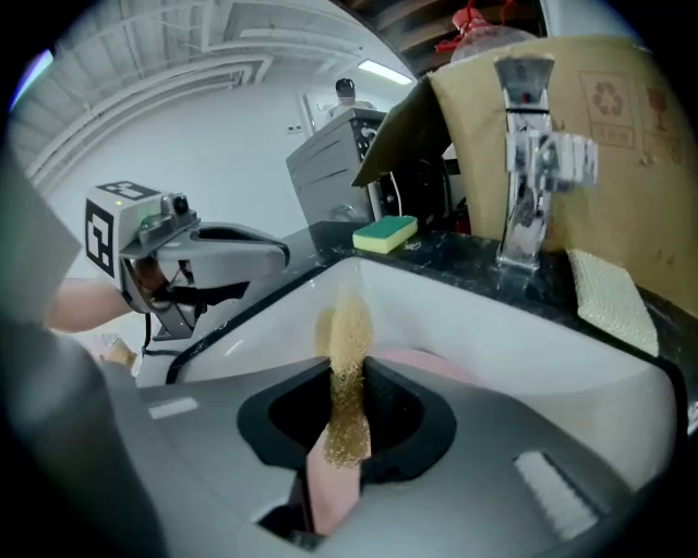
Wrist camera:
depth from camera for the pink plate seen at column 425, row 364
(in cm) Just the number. 20.2
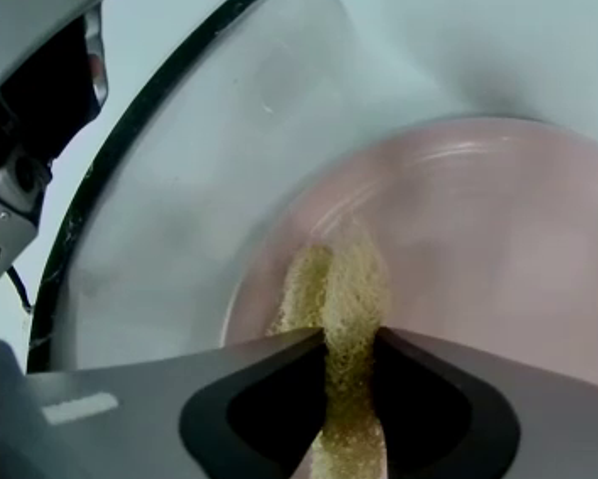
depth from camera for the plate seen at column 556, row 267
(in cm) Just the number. 9.8
